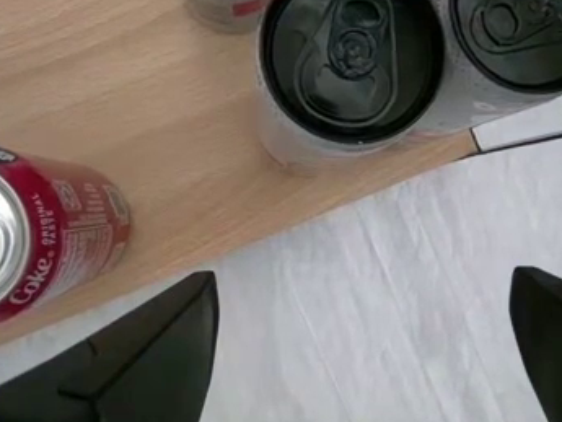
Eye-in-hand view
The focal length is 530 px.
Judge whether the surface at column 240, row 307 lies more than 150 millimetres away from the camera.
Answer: yes
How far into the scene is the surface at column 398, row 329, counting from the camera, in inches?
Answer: 13.7
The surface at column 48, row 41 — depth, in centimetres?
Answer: 29.6
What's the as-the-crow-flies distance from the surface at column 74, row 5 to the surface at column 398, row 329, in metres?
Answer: 0.277
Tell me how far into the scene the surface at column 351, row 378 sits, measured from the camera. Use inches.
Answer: 13.7
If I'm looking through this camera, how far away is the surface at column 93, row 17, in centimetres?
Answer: 29.7
